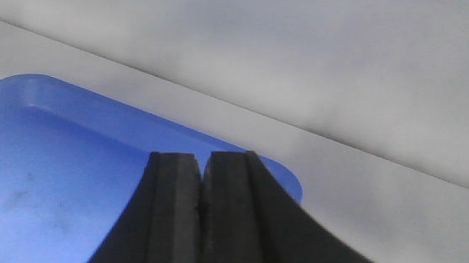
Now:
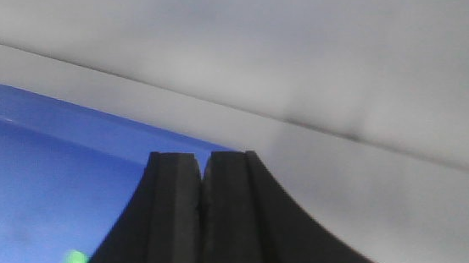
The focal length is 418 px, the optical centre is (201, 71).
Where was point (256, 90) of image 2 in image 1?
[283, 97]
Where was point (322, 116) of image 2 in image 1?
[347, 127]
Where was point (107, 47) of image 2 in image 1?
[140, 45]
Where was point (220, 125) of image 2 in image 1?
[246, 129]
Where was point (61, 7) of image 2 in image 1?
[99, 3]
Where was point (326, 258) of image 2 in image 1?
on the gripper
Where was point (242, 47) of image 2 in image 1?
[273, 55]
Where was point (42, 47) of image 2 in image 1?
[78, 40]
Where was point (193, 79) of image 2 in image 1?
[222, 81]
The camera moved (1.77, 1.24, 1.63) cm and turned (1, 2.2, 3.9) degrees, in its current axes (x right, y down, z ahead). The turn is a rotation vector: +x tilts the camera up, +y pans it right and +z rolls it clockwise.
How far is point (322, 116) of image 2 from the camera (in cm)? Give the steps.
Match in image 1: (347, 127)
Lens distortion: small
With the camera's turn undone = (347, 127) rotated by (-1, -2.2, -3.9) degrees = (333, 124)
Shift in x = 333 - 322 = 11 px
Pixels from centre = 333 - 201 = 132 px
Depth = (focal length * move right - pixels from centre * move ahead) / shift = (418 * 1.77 - 132 * 1.63) / 11 = (739.86 - 215.16) / 11 = 524.7 / 11 = 47.7 cm
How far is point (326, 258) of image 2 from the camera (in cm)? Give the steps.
Match in image 1: it moves with the camera, so can't triangulate
Estimated depth ~ 7.2 cm
